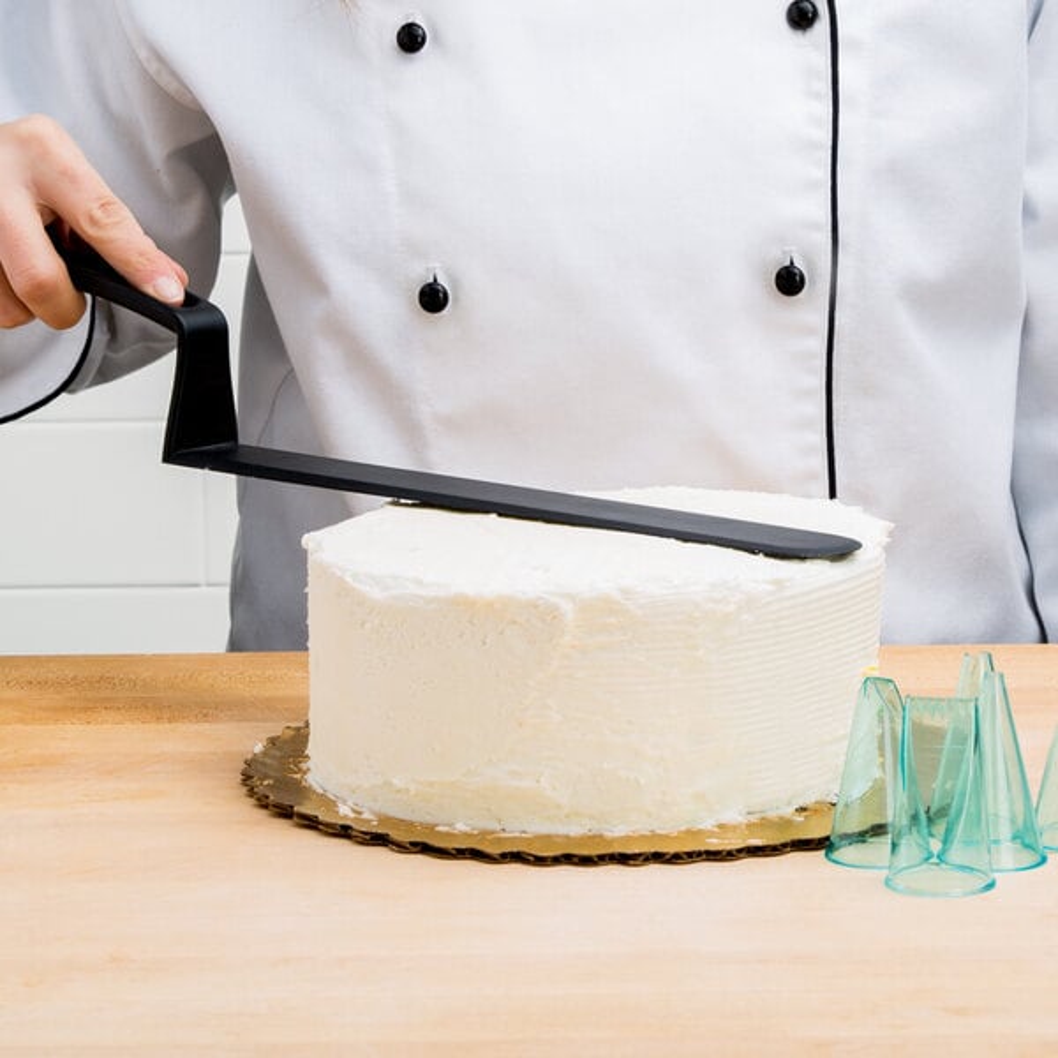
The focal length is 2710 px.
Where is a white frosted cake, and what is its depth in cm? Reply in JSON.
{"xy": [586, 669], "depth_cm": 98.0}
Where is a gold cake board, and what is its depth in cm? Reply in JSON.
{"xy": [543, 850], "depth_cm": 97.3}
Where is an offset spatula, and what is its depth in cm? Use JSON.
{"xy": [231, 457], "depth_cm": 107.8}
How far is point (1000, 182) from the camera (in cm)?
129.7
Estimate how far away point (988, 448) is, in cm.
132.0
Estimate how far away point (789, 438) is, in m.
1.292
